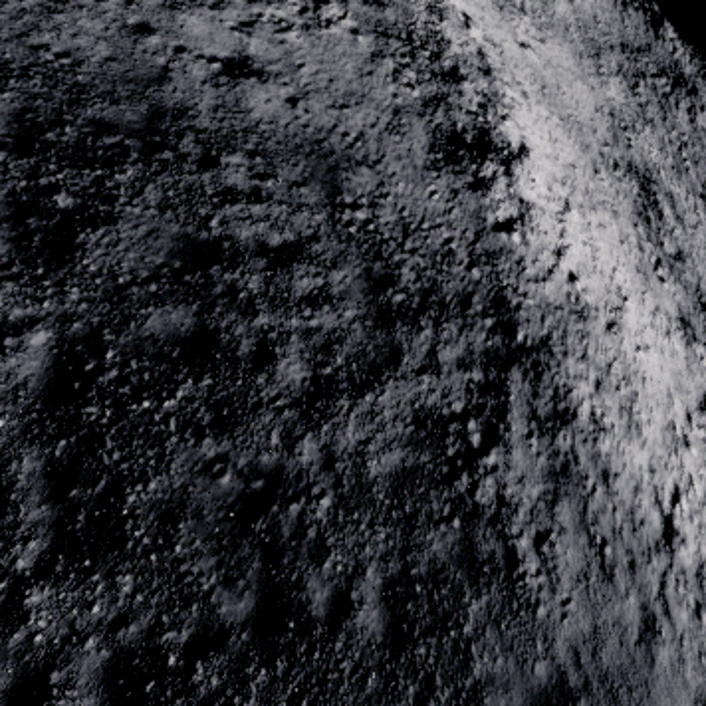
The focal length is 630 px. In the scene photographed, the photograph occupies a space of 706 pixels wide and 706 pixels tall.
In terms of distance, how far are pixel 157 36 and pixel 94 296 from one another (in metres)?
6.58

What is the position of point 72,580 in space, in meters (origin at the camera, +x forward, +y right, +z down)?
(6.89, -3.22, 2.61)

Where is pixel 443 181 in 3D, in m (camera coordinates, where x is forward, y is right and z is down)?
(17.83, 2.38, -4.60)

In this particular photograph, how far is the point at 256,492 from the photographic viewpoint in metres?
8.95

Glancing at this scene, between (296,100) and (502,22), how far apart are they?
79.6 ft

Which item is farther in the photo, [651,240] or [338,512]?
[651,240]

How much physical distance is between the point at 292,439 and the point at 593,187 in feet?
85.6

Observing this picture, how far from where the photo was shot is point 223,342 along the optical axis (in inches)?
393

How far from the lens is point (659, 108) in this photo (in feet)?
177

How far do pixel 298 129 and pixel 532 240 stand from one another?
29.7 feet

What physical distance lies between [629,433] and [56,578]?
612 inches

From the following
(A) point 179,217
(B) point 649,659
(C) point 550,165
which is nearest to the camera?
(A) point 179,217

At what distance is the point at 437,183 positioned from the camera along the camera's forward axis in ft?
57.5

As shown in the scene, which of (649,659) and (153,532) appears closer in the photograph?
(153,532)

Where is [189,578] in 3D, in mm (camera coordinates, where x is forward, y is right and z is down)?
(7707, -2080, 2852)

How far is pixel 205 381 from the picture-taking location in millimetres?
9413

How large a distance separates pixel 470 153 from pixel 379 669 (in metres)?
15.9

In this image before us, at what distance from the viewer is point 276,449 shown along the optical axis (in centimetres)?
956

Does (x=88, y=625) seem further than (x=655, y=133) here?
No

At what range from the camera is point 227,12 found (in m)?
14.7

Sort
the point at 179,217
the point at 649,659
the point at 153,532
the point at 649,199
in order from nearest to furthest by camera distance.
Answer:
the point at 153,532 → the point at 179,217 → the point at 649,659 → the point at 649,199

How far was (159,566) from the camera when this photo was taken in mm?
7567

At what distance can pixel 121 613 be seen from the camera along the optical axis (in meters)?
7.02
